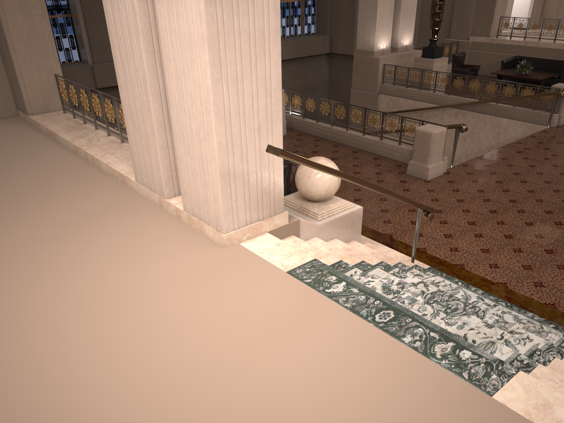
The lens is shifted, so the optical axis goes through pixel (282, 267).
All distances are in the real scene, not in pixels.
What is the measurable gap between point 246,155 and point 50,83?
5.75 m

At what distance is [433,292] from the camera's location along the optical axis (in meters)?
4.33

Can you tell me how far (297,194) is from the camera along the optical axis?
5594 mm

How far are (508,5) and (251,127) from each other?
835 inches

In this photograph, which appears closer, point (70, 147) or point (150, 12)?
point (150, 12)

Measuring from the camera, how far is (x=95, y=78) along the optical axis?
1519 centimetres

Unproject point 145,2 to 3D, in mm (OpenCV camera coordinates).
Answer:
(-1148, -2229, 4085)

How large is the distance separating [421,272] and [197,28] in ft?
9.87

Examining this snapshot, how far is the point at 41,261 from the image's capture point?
417 cm

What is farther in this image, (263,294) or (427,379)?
(263,294)

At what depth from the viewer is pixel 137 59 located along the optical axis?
4.35 meters

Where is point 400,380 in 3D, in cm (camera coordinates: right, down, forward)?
(70, 67, 288)

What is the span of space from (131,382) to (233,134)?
209cm

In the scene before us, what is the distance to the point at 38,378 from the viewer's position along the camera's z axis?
2.95m

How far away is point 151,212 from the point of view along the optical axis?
16.4 feet

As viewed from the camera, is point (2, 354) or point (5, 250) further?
point (5, 250)

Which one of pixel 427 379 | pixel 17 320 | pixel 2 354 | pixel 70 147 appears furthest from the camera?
pixel 70 147

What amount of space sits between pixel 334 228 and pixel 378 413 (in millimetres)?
2809

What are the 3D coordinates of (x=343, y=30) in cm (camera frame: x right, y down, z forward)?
(259, -990, 2026)

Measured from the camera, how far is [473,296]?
4.76 metres

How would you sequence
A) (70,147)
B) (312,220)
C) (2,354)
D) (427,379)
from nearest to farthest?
(427,379) → (2,354) → (312,220) → (70,147)

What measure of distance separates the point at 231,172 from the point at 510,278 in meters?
3.53

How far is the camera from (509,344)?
3.53 metres
